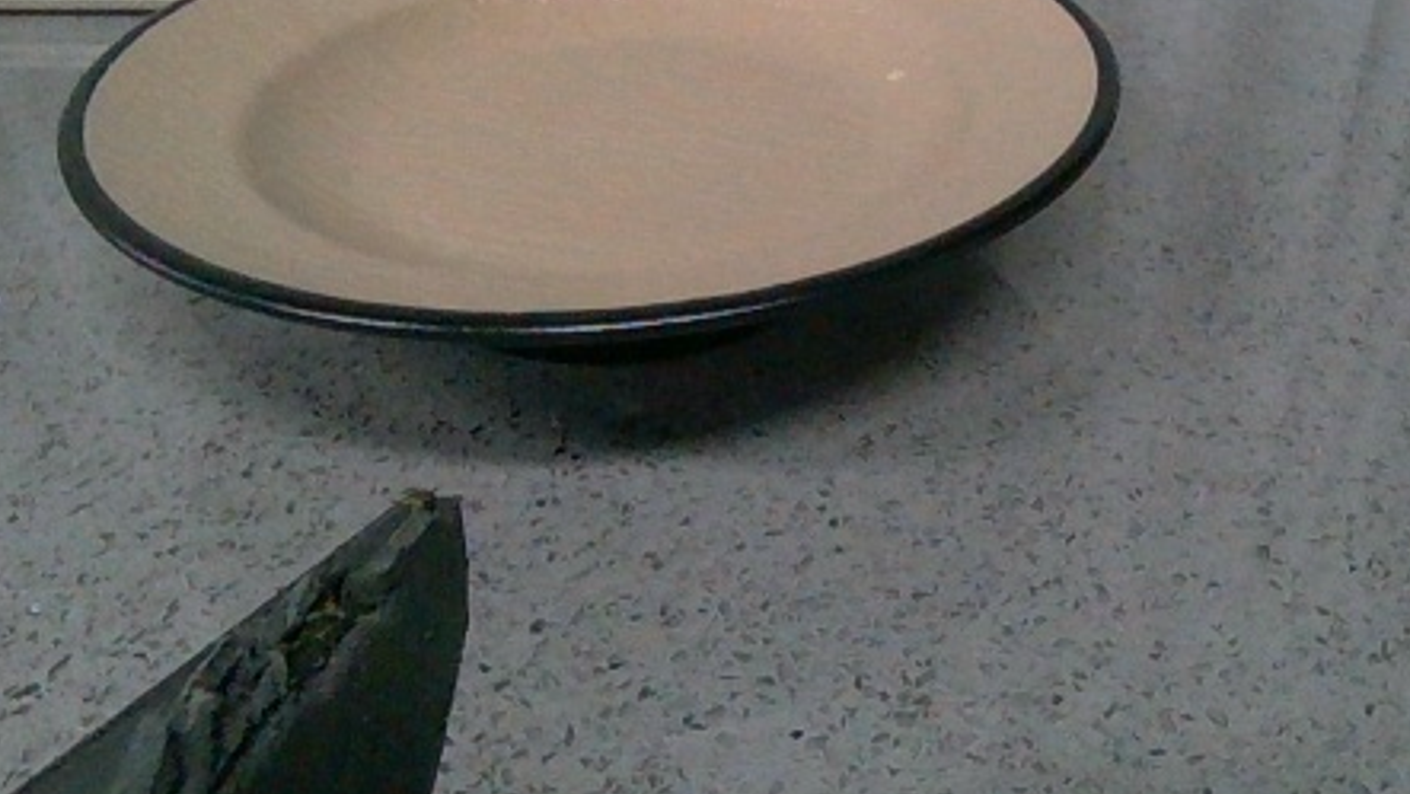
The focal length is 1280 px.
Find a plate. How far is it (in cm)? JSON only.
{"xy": [588, 122], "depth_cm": 31.9}
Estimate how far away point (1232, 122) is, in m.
0.374
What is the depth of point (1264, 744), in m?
0.183
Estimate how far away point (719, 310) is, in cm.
20.1
